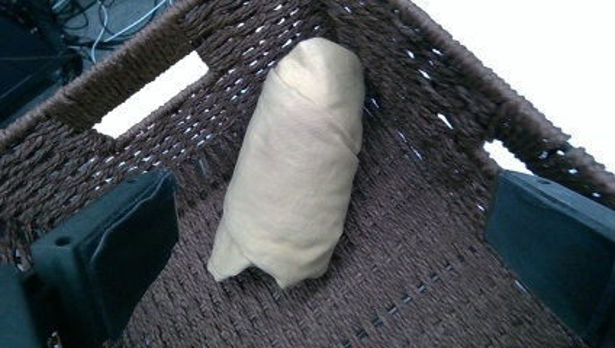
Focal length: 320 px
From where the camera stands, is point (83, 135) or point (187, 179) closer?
Point (83, 135).
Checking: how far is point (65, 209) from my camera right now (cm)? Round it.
22 cm.
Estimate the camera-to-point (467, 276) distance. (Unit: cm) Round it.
20 cm.
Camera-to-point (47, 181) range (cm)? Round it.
20 cm.
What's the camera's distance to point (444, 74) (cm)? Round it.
14 cm.
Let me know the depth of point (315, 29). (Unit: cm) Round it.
22 cm.
